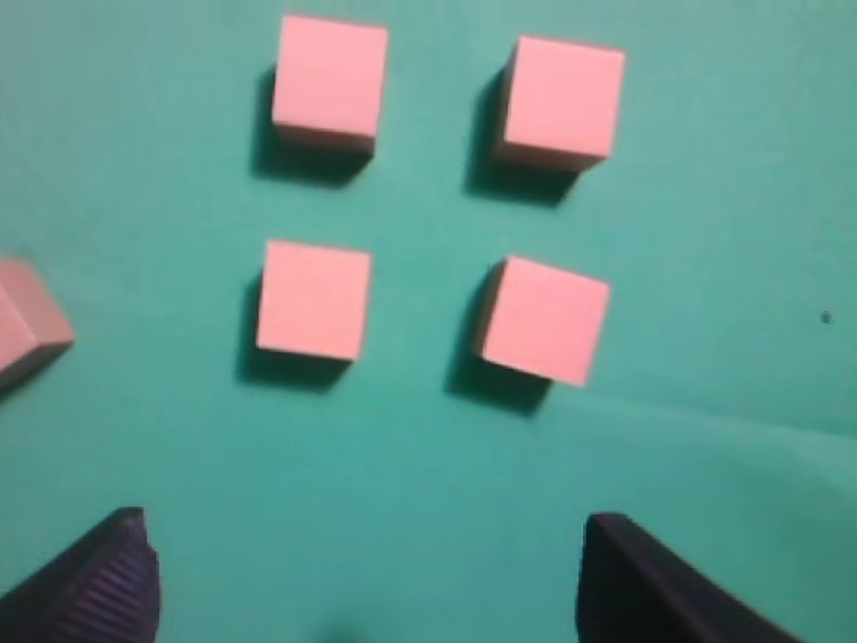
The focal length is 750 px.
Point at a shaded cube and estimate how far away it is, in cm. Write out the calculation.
Location: (331, 60)
Endpoints: (275, 76), (382, 89)
Size in the image = sqrt((382 - 275)^2 + (89 - 76)^2) = 108 px
True size ≈ 3.1 cm
Depth = focal length * true size / size in the image = 750 * 3.1 / 108 = 21.5 cm
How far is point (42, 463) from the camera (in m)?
0.250
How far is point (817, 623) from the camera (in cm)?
25.8
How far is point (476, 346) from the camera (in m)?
0.242
